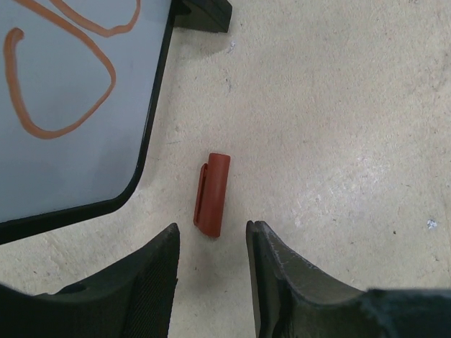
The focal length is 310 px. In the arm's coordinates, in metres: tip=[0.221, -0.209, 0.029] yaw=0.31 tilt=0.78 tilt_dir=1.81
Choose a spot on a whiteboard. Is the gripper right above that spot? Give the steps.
Whiteboard: at (37, 62)
Spot straight below the gripper: (218, 220)
Gap right in the picture ≈ -0.047 m
Gap up in the picture ≈ 0.055 m
Picture right, in the arm's axes = (cos(yaw), sin(yaw)) = (cos(0.31), sin(0.31)) = (0.952, 0.305)
Picture up, in the arm's axes = (-sin(yaw), cos(yaw)) = (-0.305, 0.952)
Move = gap right · picture right + gap up · picture up = -0.047 · (0.952, 0.305) + 0.055 · (-0.305, 0.952) = (-0.062, 0.038) m
New position = tip + move = (0.221, -0.209) + (-0.062, 0.038) = (0.159, -0.171) m
Distance to move = √((-0.062)² + 0.038²) = 0.073 m
Lined up (within 0.02 m)? 0.073 ≥ 0.02, so no
